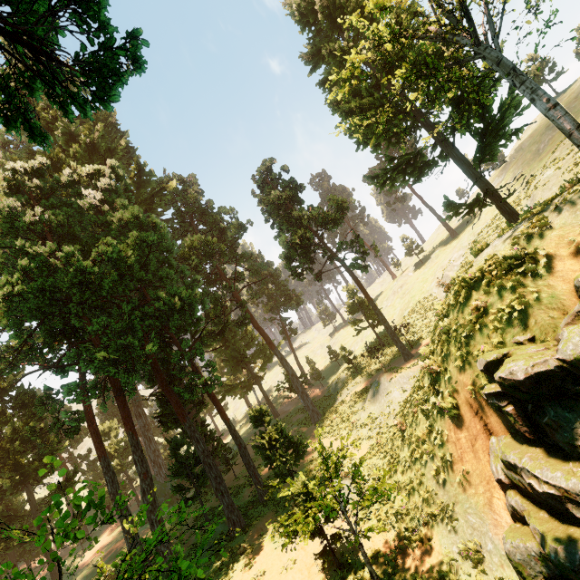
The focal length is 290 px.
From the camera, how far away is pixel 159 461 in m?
38.2

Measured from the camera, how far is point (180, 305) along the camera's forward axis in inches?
768

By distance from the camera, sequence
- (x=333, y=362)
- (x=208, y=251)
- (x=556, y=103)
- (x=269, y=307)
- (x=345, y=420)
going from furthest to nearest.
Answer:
1. (x=333, y=362)
2. (x=269, y=307)
3. (x=208, y=251)
4. (x=345, y=420)
5. (x=556, y=103)

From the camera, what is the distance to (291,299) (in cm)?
4722

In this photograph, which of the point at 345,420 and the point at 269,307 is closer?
the point at 345,420

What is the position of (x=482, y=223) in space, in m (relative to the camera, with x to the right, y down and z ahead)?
(22.99, -7.95, 34.62)

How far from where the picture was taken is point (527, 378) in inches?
233

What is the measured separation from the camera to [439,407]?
11344mm

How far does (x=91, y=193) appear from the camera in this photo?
23688 millimetres

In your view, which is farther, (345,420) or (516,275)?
(345,420)

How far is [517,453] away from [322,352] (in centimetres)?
6045

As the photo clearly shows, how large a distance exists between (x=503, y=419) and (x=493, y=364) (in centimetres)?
216

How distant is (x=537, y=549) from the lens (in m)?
6.47

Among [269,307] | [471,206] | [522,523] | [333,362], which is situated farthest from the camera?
[333,362]

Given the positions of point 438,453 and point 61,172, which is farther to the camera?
point 61,172

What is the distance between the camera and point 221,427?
6812cm

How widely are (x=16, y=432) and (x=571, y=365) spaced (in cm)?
3842

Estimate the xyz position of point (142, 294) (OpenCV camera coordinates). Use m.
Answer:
(-11.92, 0.33, 23.47)

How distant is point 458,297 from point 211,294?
31242 mm

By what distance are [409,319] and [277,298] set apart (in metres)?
20.3

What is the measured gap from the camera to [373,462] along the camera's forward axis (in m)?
16.5

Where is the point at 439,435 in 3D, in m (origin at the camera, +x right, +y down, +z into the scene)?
(5.70, 5.53, 11.02)

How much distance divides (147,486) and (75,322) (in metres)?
11.7
